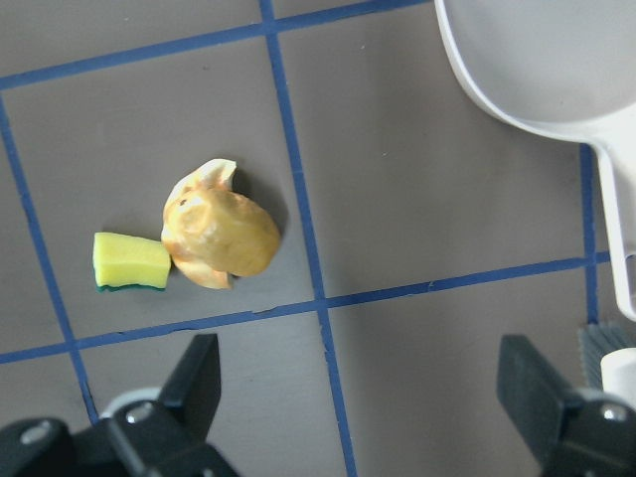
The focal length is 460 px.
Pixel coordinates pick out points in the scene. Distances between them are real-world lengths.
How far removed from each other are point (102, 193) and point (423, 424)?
352 millimetres

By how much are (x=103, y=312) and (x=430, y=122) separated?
0.331 metres

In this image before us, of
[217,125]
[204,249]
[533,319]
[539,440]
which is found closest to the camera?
[539,440]

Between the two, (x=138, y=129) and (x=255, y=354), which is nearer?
(x=138, y=129)

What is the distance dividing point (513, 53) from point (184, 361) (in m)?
0.369

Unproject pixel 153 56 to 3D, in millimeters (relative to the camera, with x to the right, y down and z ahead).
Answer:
(-135, -145, 366)

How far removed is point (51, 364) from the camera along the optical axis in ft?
1.389

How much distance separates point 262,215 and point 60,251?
0.198 metres

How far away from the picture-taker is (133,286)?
36.5cm

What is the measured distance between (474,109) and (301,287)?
0.692 feet

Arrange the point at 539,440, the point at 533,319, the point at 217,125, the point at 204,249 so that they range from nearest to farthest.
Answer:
the point at 539,440 < the point at 204,249 < the point at 217,125 < the point at 533,319

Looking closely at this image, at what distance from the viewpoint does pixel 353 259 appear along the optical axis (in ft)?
1.308

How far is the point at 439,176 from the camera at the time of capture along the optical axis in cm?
39.5

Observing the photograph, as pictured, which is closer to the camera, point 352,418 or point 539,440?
point 539,440

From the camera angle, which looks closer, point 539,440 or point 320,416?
point 539,440

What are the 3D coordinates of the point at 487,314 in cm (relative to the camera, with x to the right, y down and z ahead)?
(14.7, 6.9, 40.9)

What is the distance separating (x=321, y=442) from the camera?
0.430 m

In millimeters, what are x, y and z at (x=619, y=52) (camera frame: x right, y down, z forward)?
(246, -154, 378)

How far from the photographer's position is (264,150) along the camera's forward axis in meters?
0.380

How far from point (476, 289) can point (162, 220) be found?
0.279 meters

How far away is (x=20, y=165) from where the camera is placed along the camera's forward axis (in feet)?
1.266

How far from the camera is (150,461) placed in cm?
8.5

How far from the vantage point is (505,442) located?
0.425 m
